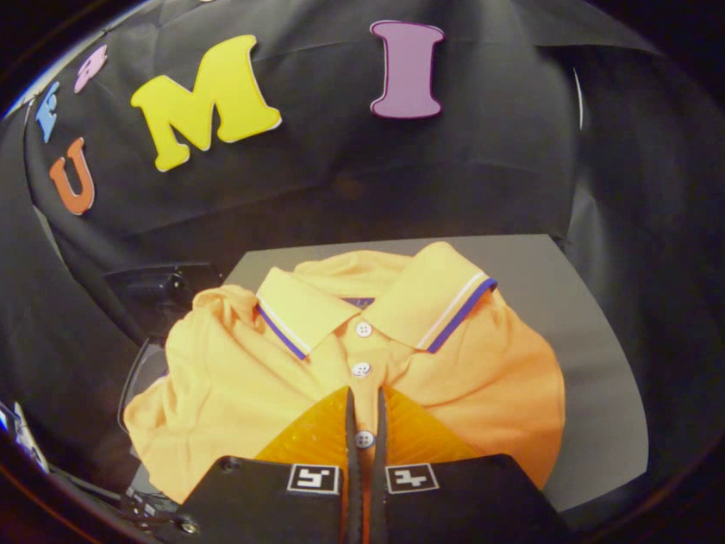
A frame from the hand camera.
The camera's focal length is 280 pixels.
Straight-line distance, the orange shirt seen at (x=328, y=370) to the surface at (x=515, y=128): 57.7cm.
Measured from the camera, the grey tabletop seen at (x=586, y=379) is 11.6cm away.
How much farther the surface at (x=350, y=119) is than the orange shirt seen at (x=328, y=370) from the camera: 33.8cm.
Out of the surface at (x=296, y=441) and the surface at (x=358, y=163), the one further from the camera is the surface at (x=358, y=163).
